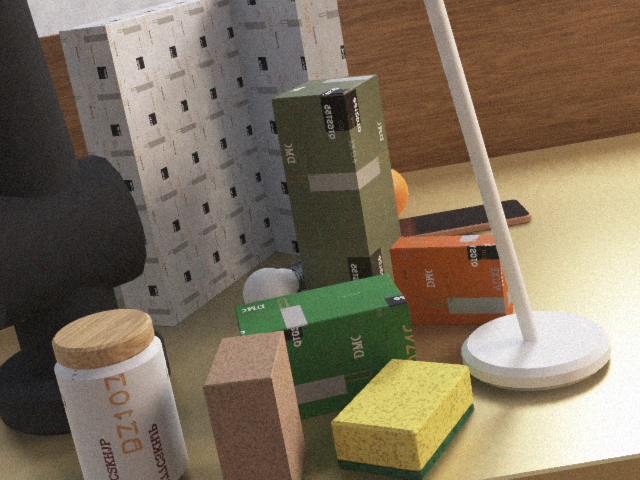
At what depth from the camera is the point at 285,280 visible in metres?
0.914

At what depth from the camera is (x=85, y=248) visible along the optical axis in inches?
29.83

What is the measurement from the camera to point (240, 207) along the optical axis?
1049 mm

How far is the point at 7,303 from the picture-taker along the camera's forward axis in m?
0.733

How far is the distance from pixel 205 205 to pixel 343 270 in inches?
6.71

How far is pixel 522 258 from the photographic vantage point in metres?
0.968

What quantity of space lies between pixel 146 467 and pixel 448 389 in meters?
0.204

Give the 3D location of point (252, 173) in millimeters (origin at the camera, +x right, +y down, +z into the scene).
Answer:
(-72, -71, 1070)

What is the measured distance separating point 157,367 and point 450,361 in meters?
0.246

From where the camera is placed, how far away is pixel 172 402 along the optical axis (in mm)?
669

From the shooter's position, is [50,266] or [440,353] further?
[440,353]

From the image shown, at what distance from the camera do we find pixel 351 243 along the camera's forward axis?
2.940 ft

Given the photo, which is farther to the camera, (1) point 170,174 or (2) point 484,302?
(1) point 170,174

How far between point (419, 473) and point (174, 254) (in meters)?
0.401

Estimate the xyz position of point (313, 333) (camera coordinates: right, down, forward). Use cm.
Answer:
(-0.5, 6.7, 71.4)

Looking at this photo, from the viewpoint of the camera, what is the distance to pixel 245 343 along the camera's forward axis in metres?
0.652
